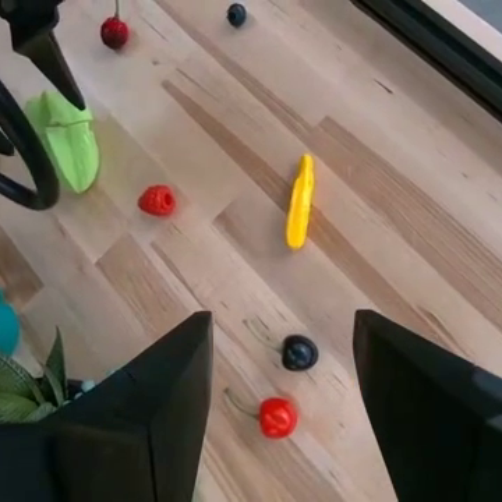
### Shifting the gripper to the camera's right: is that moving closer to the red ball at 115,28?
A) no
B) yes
A)

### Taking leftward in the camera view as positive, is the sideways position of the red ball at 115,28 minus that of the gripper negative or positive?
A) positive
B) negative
A)

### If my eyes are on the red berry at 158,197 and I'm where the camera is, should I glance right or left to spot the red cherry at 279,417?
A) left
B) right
B)

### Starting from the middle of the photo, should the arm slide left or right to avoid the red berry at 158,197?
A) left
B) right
B)

